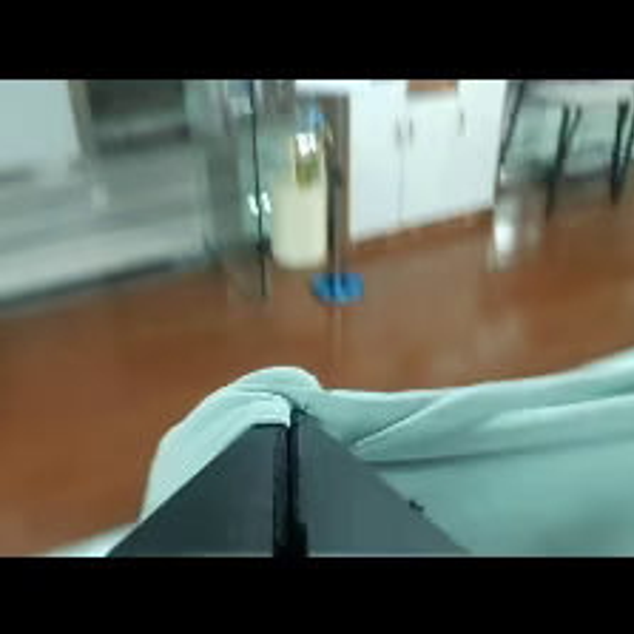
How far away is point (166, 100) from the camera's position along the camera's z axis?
8.907 feet

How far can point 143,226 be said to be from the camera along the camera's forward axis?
9.402ft

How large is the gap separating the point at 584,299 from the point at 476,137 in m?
0.923

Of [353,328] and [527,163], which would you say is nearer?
[353,328]

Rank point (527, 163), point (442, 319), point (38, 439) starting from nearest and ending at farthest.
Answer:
point (38, 439) < point (442, 319) < point (527, 163)

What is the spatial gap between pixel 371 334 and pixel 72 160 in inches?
52.62

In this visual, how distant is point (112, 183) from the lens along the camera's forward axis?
9.019 ft

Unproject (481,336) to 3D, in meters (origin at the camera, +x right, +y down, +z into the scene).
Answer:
(0.582, 0.071, 2.433)

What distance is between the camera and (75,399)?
6.995 feet

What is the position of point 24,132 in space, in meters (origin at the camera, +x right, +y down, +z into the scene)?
(-1.081, -0.684, 2.504)

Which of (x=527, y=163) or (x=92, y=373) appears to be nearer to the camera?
(x=92, y=373)

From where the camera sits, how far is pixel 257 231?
2829mm

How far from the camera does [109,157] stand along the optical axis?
270.6 cm

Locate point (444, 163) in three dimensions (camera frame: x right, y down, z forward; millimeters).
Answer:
(572, -688, 3088)

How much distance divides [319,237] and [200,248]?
1.880 ft

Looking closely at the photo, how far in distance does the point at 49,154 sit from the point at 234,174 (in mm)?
706

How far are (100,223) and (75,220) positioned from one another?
0.338ft

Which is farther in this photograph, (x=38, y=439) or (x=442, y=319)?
(x=442, y=319)

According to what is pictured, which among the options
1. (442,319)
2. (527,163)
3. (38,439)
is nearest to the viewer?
(38,439)

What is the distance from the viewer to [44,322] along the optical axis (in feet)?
8.333

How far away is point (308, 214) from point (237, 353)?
0.726m

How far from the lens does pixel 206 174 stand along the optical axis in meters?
2.856

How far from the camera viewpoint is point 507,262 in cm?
291.3
